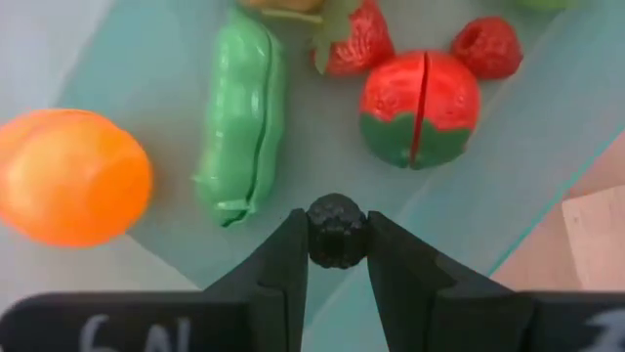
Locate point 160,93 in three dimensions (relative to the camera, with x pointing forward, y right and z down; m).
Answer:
(0.150, -0.072, -0.038)

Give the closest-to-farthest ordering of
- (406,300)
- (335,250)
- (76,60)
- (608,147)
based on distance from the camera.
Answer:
(406,300)
(335,250)
(608,147)
(76,60)

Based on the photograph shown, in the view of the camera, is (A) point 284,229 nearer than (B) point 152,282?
Yes

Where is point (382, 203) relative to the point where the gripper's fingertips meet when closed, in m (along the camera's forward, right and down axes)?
(0.035, 0.022, -0.004)

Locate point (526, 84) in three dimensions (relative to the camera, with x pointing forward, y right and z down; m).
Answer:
(0.133, 0.092, -0.038)

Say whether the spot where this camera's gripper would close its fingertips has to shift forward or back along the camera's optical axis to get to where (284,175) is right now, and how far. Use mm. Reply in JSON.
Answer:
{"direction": "forward", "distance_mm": 38}

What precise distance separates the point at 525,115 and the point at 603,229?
0.06 metres

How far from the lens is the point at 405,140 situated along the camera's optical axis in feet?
0.35

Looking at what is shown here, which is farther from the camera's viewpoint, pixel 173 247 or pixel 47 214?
pixel 173 247

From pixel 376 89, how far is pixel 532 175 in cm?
8.6

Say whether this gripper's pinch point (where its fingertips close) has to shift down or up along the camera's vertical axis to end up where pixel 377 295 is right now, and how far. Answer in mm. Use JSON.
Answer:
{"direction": "down", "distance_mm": 17}

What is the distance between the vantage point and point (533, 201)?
13.8cm

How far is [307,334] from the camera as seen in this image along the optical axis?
0.15m

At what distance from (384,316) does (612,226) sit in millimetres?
122

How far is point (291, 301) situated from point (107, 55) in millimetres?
155

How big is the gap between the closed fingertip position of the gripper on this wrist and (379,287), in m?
0.03

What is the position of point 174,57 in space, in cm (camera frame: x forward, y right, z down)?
(14.8, -6.5, -5.5)

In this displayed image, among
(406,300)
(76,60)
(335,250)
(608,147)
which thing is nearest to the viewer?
(406,300)

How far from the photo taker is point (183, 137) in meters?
0.15

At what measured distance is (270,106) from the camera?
0.12 meters

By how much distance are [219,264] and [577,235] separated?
0.17 meters

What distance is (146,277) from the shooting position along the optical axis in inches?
6.16

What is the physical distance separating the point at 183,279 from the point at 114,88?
10.0 cm

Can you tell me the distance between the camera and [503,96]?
0.440ft

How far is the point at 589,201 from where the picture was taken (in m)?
0.14

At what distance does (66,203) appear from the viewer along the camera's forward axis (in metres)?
0.11

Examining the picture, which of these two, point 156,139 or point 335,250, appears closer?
point 335,250
